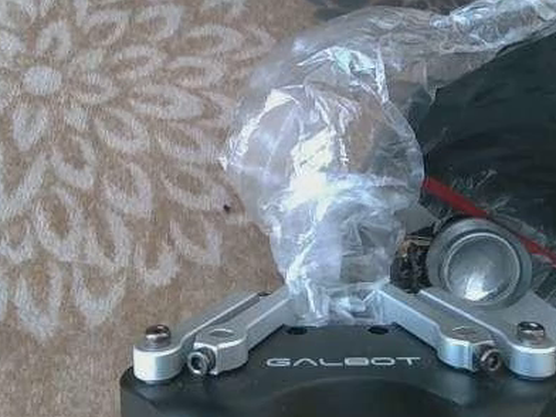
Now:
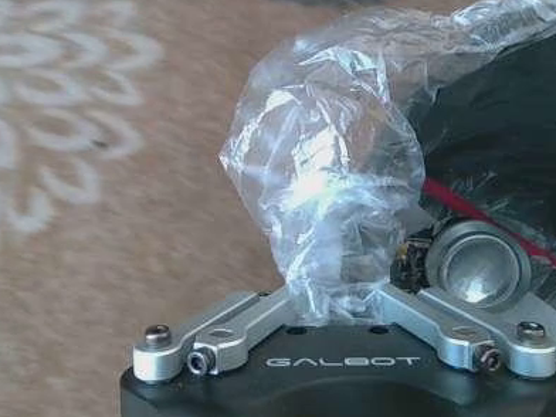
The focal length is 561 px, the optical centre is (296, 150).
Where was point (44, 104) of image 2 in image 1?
[181, 159]
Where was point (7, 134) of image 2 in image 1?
[145, 183]
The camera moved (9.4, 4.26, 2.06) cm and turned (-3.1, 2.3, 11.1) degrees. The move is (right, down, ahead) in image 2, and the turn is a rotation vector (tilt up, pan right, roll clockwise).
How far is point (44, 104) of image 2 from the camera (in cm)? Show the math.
In image 1: (181, 159)
Lens distortion: small
With the camera's turn undone = (181, 159) rotated by (3.1, -2.3, -11.1) degrees = (159, 153)
Parallax in x = 159 − 44 = 115 px
Pixels from centre = 159 − 296 = -137 px
Depth = (focal length × move right − pixels from centre × move ahead) / parallax = (561 × 9.4 − (-137) × 2.06) / 115 = (5273.4 − (-282.22)) / 115 = 5555.62 / 115 = 48.3 cm
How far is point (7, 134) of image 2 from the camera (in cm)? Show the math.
In image 1: (145, 183)
Lens distortion: small
With the camera's turn undone = (145, 183) rotated by (3.1, -2.3, -11.1) degrees = (128, 184)
Parallax in x = 128 − 7 = 121 px
Pixels from centre = 128 − 296 = -168 px
Depth = (focal length × move right − pixels from centre × move ahead) / parallax = (561 × 9.4 − (-168) × 2.06) / 121 = (5273.4 − (-346.08)) / 121 = 5619.48 / 121 = 46.4 cm
